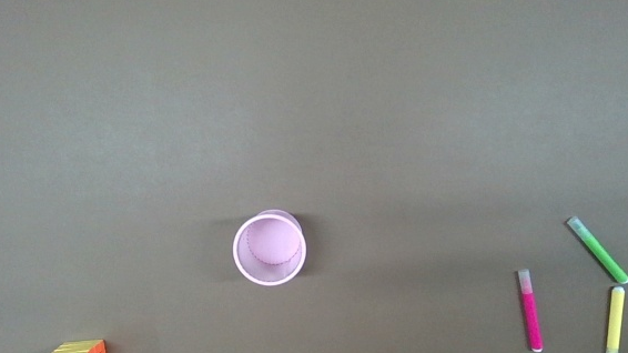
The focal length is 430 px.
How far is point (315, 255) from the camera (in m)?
0.635
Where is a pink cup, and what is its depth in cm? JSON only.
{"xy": [270, 243], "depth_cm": 62.2}
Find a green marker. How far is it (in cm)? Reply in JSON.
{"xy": [593, 244], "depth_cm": 63.6}
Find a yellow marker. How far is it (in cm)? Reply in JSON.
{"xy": [618, 291], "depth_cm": 65.1}
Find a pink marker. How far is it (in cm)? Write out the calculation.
Pixel: (524, 274)
Endpoints: (523, 270), (537, 351)
Span in pixels = sqrt((537 - 523)^2 + (351 - 270)^2) = 82 px
Actual span ≈ 13.1 cm
Distance = focal length * actual span / span in pixels = 430 * 13.1 / 82 = 68.7 cm
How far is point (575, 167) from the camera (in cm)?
62.5
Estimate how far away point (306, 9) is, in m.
0.581
